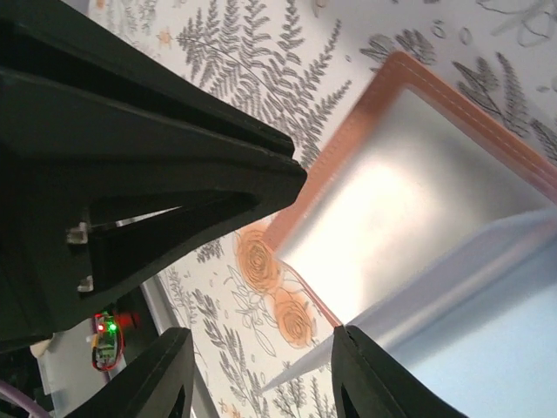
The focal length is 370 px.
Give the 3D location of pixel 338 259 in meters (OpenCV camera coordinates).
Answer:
(0.026, 0.022, 0.164)

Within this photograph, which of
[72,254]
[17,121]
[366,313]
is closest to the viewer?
[17,121]

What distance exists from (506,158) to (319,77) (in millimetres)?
92

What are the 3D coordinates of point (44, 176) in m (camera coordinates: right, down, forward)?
(-0.036, -0.005, 0.056)

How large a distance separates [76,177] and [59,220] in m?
0.010

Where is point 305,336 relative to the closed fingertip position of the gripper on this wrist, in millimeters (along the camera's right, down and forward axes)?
(17, 34, 106)

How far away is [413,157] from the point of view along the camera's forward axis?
0.459 ft

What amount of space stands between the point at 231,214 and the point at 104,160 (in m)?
0.048

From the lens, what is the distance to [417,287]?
14.3cm

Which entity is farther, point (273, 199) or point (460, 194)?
point (460, 194)

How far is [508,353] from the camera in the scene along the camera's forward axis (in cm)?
12.1

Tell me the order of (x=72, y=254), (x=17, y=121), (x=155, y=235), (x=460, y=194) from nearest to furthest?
(x=17, y=121), (x=72, y=254), (x=155, y=235), (x=460, y=194)

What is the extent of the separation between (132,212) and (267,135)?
45 mm

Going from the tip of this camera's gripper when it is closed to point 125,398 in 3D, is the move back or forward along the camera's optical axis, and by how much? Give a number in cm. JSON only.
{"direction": "back", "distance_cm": 3.7}

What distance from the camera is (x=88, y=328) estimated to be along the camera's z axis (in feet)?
1.505

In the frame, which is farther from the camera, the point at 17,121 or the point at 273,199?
the point at 273,199

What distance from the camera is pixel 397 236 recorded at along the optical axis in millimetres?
145

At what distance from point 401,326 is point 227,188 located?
0.099m

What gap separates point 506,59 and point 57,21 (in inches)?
5.15

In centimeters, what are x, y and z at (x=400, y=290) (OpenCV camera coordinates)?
(4.7, 3.2, 14.7)

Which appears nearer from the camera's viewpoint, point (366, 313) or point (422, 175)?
point (422, 175)

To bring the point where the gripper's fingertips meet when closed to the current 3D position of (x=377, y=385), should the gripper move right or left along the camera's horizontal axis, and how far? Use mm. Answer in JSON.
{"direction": "right", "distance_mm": 20}

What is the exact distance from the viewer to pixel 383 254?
0.150 metres

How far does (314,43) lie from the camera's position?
0.180 m

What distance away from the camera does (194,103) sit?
0.092 m

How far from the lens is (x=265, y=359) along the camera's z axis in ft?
0.739

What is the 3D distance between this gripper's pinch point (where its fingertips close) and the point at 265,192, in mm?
40
